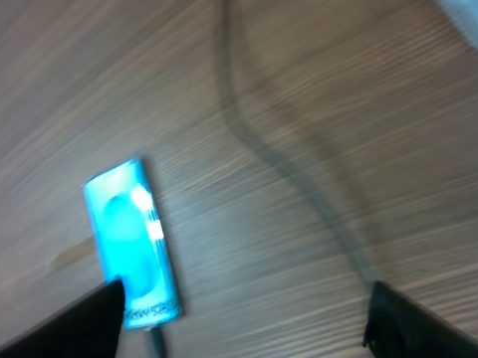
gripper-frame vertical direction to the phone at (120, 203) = down
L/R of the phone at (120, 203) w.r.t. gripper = left
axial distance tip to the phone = 7.4in
